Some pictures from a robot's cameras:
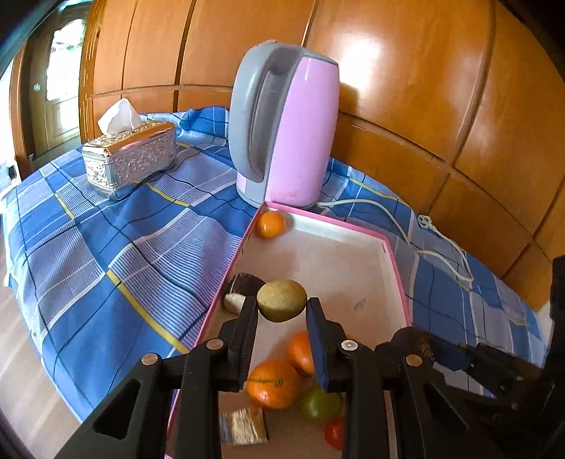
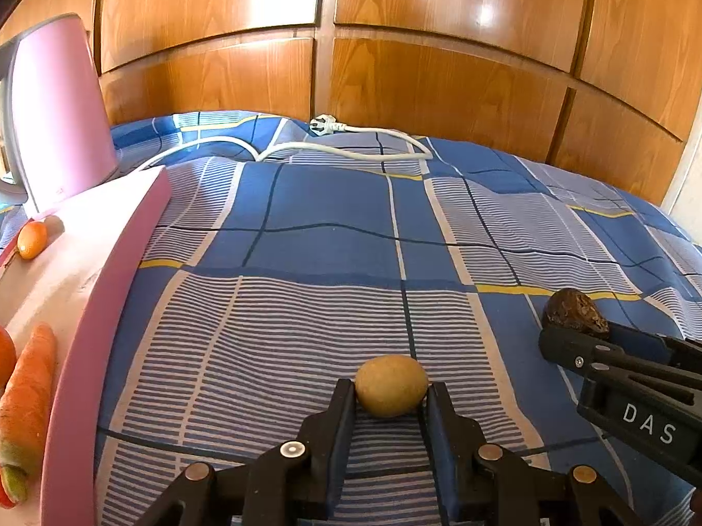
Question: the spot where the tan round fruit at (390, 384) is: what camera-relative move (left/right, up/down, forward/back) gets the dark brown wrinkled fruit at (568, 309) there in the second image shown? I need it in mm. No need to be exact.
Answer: Left 97 mm, then down 25 mm, then back 46 mm

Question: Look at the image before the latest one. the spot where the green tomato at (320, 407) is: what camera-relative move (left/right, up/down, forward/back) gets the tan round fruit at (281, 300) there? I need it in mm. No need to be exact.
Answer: Right 27 mm, then down 82 mm, then forward 8 mm

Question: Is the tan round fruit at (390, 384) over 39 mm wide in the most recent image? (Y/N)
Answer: N

